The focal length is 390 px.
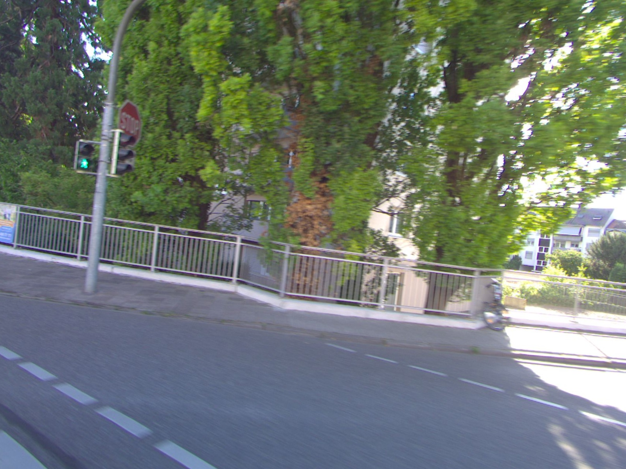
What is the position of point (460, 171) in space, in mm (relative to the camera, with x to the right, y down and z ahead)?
(3535, -1444, 9204)

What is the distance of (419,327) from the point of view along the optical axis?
26.8 feet

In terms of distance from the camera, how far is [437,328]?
323 inches

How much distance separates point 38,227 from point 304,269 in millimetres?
10232

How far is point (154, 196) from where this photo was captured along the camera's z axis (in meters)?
9.20

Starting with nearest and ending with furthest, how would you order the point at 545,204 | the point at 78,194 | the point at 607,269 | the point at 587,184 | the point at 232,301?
the point at 232,301 < the point at 587,184 < the point at 545,204 < the point at 78,194 < the point at 607,269

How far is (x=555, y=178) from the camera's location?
1111 cm

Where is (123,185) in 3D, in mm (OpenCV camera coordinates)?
(-4873, -1203, 10095)

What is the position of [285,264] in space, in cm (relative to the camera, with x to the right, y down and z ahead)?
(-59, 62, 841)

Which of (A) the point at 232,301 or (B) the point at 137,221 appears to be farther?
(B) the point at 137,221

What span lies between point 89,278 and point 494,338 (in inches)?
326

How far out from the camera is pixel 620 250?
155 feet

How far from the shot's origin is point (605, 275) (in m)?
49.3

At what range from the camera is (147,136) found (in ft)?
30.1

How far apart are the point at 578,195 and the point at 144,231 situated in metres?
10.6

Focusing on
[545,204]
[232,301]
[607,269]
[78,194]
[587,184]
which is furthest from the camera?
[607,269]

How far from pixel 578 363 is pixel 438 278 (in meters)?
3.01

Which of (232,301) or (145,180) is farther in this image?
(145,180)

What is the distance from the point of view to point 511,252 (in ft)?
34.0

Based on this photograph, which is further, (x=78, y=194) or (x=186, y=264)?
(x=78, y=194)

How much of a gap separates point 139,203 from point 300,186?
14.4 feet

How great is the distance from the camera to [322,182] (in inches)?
379

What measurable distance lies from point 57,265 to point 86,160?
366 centimetres
